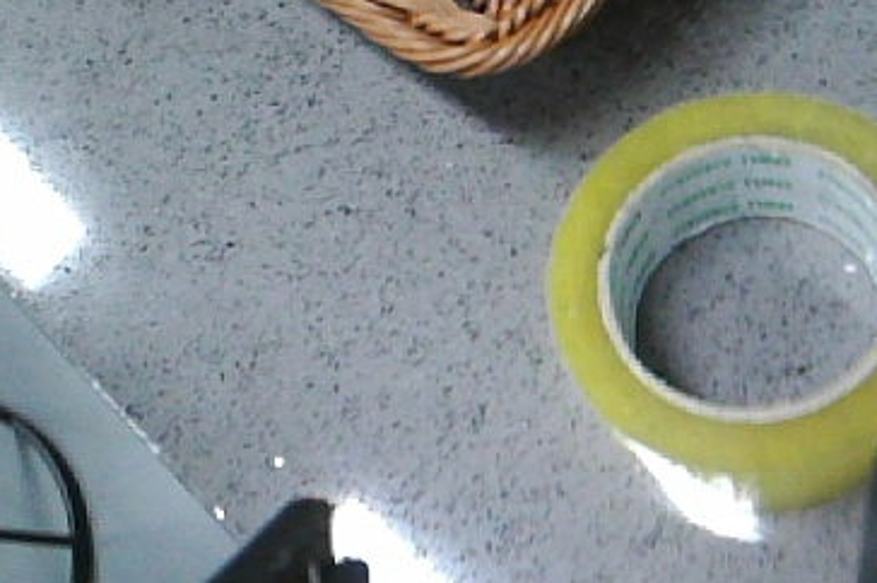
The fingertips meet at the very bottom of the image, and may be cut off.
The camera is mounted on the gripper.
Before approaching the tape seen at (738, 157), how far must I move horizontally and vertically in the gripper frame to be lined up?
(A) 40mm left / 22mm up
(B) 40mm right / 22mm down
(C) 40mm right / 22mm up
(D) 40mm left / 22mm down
(B)
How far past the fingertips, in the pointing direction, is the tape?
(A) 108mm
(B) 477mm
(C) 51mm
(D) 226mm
(D)
